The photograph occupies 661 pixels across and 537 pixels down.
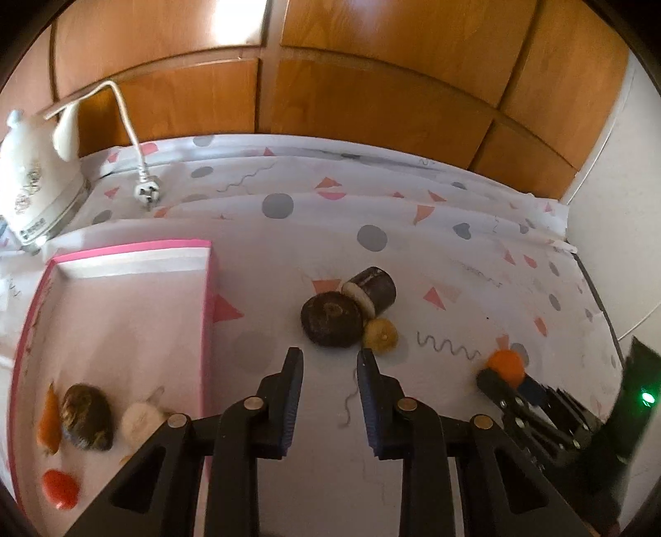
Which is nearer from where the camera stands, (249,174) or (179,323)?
(179,323)

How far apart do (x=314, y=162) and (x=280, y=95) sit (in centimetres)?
11.4

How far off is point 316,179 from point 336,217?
0.238 feet

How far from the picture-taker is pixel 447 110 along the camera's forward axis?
29.7cm

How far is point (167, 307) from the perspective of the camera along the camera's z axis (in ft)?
0.520

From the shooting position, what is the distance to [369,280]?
179 millimetres

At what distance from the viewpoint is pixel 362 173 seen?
31.0 cm

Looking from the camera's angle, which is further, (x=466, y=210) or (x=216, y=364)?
(x=466, y=210)

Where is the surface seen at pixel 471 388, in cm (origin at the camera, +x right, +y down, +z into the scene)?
(11.8, 8.4, 17.4)

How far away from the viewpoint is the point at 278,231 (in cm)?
22.8

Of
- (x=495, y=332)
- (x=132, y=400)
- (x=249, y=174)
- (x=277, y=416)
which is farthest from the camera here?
(x=249, y=174)

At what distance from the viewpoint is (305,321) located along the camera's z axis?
16.6 cm

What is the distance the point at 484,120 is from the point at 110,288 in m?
0.557

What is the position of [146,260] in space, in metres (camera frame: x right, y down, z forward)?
(-0.145, -0.021, 0.164)

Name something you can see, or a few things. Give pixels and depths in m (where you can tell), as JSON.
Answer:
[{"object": "dark cut cylinder", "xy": [374, 289], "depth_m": 0.176}, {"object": "white kettle", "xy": [37, 182]}, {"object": "pink-rimmed tray", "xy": [209, 314]}, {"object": "small yellowish fruit", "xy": [381, 336], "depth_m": 0.167}, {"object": "dark round fruit", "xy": [331, 322], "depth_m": 0.165}]

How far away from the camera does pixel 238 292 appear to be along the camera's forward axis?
0.606 feet

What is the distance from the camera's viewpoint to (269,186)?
0.263 meters

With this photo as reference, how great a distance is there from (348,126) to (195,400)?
379mm
